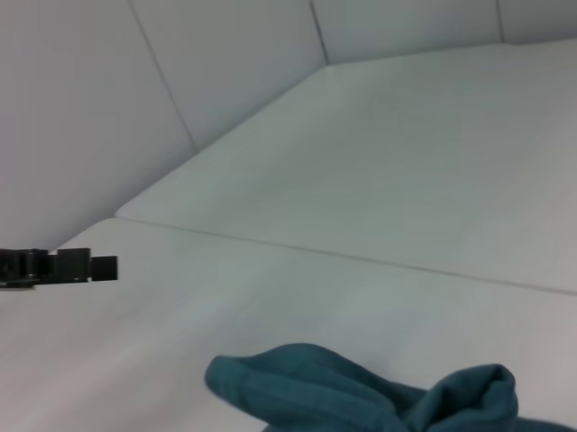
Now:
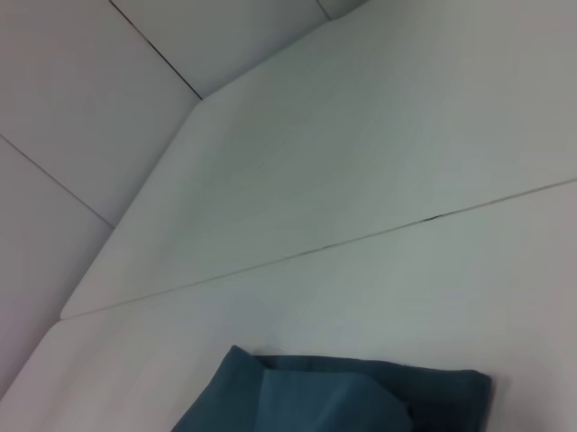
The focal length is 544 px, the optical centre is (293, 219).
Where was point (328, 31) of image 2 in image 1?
[497, 53]
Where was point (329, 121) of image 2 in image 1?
[479, 143]
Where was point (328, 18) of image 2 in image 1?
[502, 40]
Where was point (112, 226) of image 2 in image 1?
[196, 150]
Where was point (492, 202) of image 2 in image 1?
out of view
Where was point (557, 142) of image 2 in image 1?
out of view
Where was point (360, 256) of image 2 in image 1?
[489, 302]
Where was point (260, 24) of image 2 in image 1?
[427, 17]
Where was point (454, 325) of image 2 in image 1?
out of view
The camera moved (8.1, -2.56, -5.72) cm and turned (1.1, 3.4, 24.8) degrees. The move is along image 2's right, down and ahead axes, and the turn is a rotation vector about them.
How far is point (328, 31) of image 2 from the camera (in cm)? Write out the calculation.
Same point in image 1: (497, 53)
Lens distortion: small
With the camera's turn undone = (497, 53) rotated by (-1.1, -3.4, -24.8) degrees = (377, 5)
Parallax in x = 377 - 328 = 49 px
Pixels from centre = 377 - 293 = 84 px
Depth = (focal length * move right - pixels from centre * move ahead) / parallax = (544 * 8.1 - 84 * (-5.72)) / 49 = (4406.4 - (-480.48)) / 49 = 4886.88 / 49 = 99.7 cm
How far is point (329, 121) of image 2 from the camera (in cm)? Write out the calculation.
Same point in image 1: (479, 143)
Lens distortion: small
With the camera's turn undone = (479, 143) rotated by (-1.1, -3.4, -24.8) degrees = (398, 92)
Parallax in x = 398 - 329 = 69 px
Pixels from centre = 398 - 293 = 105 px
Depth = (focal length * move right - pixels from centre * move ahead) / parallax = (544 * 8.1 - 105 * (-5.72)) / 69 = (4406.4 - (-600.6)) / 69 = 5007 / 69 = 72.6 cm
